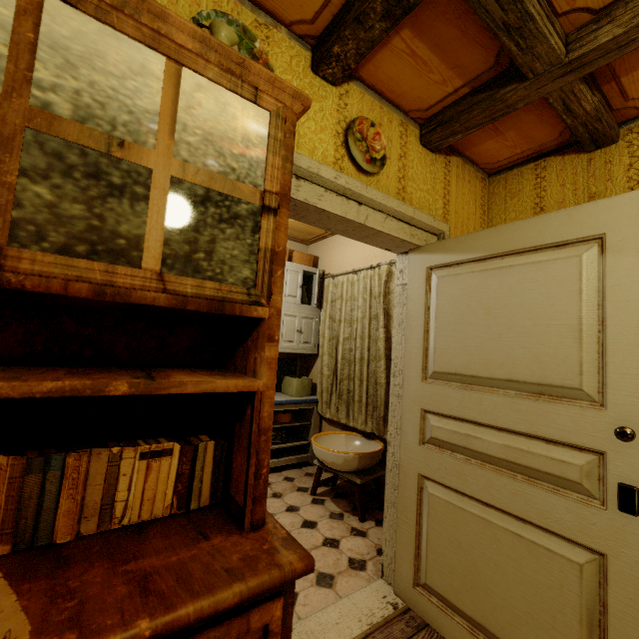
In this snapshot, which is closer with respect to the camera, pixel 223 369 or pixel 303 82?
pixel 223 369

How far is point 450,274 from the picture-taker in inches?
71.2

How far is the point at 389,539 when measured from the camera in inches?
78.4

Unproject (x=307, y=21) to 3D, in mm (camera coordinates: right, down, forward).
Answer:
(-57, -1359, 1457)

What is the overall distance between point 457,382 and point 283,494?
2.22m

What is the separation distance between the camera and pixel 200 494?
94 centimetres

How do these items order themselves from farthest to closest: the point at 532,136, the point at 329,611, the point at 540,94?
the point at 532,136 > the point at 329,611 > the point at 540,94

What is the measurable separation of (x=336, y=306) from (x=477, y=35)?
261cm

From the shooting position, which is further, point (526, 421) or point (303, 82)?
point (303, 82)

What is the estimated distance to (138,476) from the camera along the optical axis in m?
0.85

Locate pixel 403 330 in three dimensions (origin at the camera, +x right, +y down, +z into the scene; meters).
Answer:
(0.55, 0.07, 2.07)

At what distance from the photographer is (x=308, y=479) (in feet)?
11.4

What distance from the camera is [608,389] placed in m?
1.21

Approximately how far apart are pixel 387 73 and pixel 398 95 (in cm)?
17

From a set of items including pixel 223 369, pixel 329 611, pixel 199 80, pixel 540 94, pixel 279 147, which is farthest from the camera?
pixel 329 611

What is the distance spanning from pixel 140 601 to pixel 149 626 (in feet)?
0.19

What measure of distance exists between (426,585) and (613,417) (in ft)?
4.29

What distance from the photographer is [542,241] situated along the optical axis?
4.75 ft

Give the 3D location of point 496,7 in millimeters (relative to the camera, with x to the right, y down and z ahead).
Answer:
(689, -1213, 1242)

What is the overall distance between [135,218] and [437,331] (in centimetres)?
159

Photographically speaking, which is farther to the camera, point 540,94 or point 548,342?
point 540,94

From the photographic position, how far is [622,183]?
191 cm

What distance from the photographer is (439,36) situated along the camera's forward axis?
1484 mm
